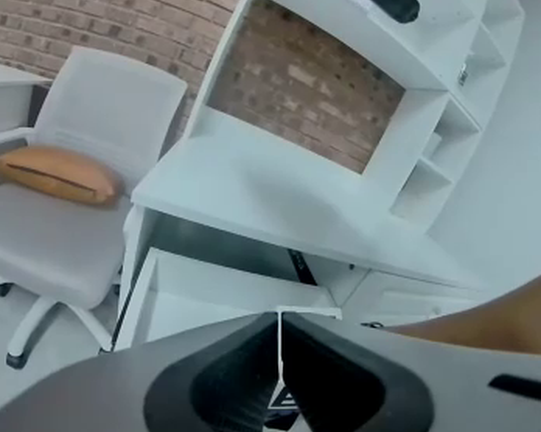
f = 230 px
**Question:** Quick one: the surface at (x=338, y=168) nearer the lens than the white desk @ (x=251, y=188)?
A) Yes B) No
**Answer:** B

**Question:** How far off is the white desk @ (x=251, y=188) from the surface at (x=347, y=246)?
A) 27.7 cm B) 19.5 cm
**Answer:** B

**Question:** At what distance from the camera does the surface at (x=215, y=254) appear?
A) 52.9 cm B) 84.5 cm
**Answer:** A

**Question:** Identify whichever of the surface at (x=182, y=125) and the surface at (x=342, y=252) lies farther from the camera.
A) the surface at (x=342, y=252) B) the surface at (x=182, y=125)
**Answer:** B

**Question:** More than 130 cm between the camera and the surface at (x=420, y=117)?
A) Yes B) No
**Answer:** B

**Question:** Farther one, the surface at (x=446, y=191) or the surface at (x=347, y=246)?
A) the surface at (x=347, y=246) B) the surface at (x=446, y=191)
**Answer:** B

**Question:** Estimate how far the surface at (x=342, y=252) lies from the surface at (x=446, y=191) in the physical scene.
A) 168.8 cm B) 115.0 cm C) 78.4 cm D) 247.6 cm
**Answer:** C

